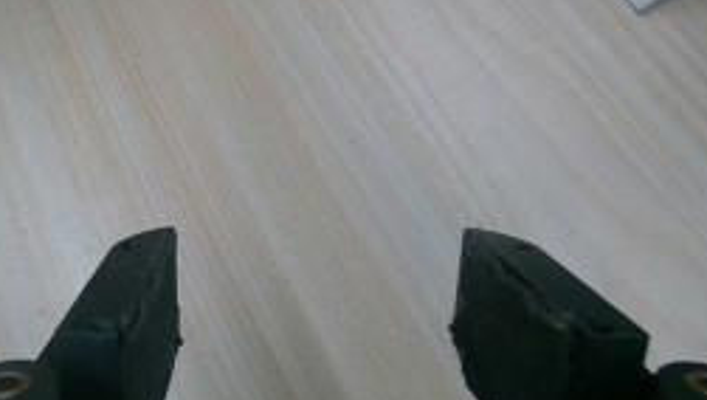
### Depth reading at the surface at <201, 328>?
163 millimetres

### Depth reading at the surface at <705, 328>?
178 millimetres

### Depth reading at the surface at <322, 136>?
188 millimetres

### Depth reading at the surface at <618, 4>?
215 millimetres

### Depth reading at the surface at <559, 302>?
79 millimetres

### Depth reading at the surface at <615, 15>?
214 millimetres

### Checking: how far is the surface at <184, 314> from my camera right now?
164 millimetres

